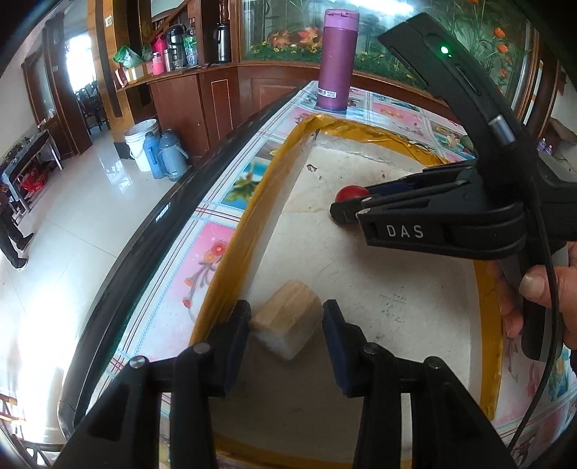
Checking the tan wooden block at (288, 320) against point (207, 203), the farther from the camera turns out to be point (207, 203).
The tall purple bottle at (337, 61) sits 28.1cm from the camera.
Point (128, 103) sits 115.6cm from the camera.
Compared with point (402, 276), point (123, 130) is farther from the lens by 122.9cm.
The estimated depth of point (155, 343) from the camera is 12.1cm.
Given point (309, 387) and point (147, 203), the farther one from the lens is point (147, 203).
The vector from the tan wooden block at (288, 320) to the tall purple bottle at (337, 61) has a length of 42.0cm.
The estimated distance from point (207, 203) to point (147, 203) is 141.5cm.
